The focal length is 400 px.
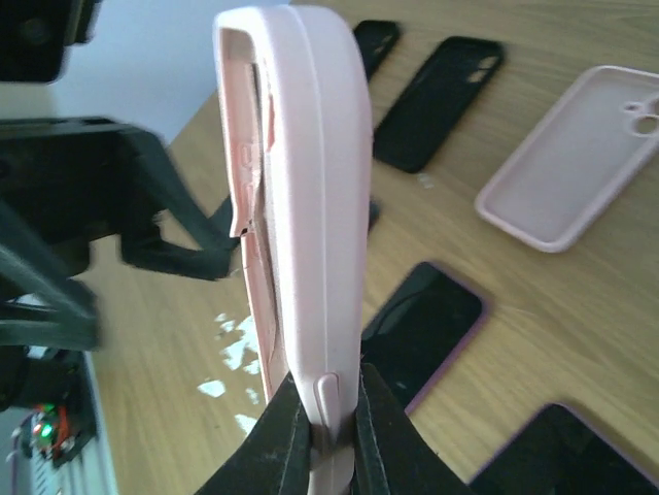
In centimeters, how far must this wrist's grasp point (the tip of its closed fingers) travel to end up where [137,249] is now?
14.2

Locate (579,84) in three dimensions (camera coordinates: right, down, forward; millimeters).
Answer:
(198, -132, 319)

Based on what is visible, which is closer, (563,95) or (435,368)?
(435,368)

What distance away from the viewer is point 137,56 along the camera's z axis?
63.6 cm

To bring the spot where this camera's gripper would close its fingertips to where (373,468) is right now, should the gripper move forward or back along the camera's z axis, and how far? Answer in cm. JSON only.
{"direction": "back", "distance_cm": 4.0}

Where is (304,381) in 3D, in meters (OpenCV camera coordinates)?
(-0.005, 0.022, 0.068)

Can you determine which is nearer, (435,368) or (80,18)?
(80,18)

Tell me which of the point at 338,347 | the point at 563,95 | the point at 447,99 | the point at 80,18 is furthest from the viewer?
the point at 447,99

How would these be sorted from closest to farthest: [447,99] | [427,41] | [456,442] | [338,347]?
[338,347] → [456,442] → [447,99] → [427,41]

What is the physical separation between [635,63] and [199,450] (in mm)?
497

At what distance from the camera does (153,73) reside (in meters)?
0.661

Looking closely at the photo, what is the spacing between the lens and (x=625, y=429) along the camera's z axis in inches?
8.86

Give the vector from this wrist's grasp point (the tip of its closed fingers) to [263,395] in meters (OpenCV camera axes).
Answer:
(-0.062, 0.100, 0.270)

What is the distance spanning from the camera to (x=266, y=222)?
144mm

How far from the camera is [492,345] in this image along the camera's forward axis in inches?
11.05

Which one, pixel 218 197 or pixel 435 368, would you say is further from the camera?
pixel 218 197

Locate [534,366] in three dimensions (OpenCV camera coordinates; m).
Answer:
(0.133, 0.077, 0.262)

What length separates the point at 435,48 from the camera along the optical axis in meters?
0.425

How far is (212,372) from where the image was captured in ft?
1.345

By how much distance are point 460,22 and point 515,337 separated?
1.125 feet

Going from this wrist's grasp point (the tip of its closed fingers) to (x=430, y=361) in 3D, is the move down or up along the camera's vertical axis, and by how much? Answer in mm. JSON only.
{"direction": "down", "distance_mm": 48}

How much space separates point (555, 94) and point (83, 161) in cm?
34.9

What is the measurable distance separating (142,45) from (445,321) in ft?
2.073

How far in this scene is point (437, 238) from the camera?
338 mm

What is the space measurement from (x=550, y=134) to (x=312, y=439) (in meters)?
0.328

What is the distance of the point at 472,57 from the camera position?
0.395 meters

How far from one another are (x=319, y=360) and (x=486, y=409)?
24.2 cm
